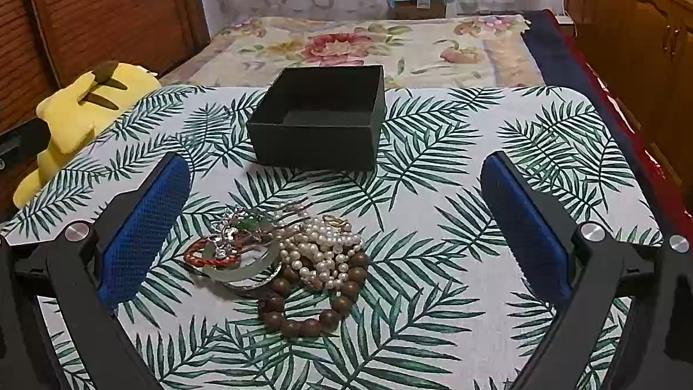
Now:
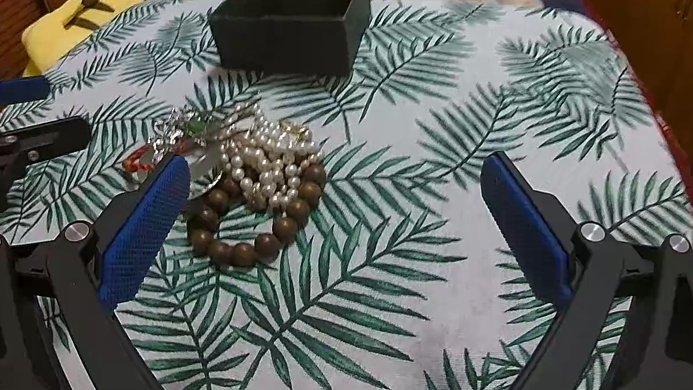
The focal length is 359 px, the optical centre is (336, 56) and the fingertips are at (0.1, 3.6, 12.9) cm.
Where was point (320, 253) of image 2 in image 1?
[371, 321]
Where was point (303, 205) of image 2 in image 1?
[354, 285]
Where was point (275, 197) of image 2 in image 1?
[330, 281]
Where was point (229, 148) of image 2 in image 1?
[287, 245]
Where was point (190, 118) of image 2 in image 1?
[243, 217]
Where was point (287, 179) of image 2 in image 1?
[337, 265]
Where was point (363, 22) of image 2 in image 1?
[381, 118]
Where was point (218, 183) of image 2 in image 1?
[280, 272]
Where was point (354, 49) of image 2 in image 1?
[376, 145]
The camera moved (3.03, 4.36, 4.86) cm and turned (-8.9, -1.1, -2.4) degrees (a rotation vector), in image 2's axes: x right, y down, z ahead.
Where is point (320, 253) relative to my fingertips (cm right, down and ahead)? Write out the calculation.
Same point in image 1: (371, 321)
Lens distortion: too large to triangulate
Depth ≈ 17.4 cm
Right of the camera ≈ -0.9 cm
Down from the camera ≈ 10.7 cm
Offset = (right, down, depth) − fingertips = (-0.9, 10.7, 17.4) − (0.1, 3.6, 12.9) = (-1.0, 7.1, 4.5) cm
Between the fingers? no
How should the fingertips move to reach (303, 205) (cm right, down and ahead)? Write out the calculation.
Same point in image 1: (354, 285)
Lens distortion: too large to triangulate
Depth ≈ 19.1 cm
Right of the camera ≈ -1.9 cm
Down from the camera ≈ 8.4 cm
Offset = (right, down, depth) − fingertips = (-1.9, 8.4, 19.1) − (0.1, 3.6, 12.9) = (-2.0, 4.8, 6.2) cm
Between the fingers? no
